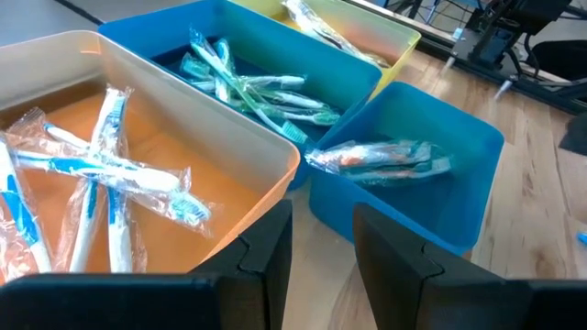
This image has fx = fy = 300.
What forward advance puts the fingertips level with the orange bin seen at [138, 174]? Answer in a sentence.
In the gripper's forward direction, the gap from the tips to the orange bin seen at [138, 174] measures 0.102 meters.
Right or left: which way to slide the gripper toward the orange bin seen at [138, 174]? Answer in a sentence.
For alignment with the orange bin seen at [138, 174], the direction of travel is left.
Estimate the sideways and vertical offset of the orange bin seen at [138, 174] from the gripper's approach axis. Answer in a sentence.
To line the gripper up with the orange bin seen at [138, 174] in its own frame, it should move 0.124 meters to the left and 0.023 meters down.
